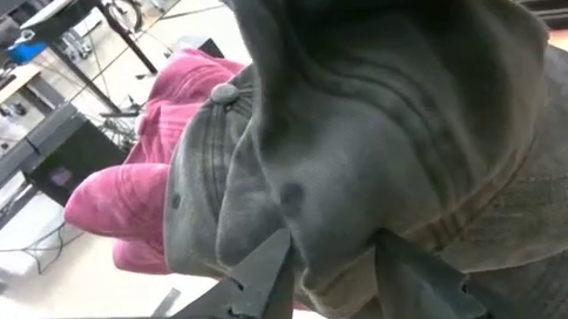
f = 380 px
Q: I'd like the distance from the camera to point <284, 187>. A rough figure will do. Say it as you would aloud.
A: Ten centimetres
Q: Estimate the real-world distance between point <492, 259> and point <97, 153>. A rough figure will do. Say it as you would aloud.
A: Two hundred eighty centimetres
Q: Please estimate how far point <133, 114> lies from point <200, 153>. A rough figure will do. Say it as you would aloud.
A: Three hundred twenty centimetres
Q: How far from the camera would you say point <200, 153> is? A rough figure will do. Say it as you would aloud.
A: Twenty-one centimetres
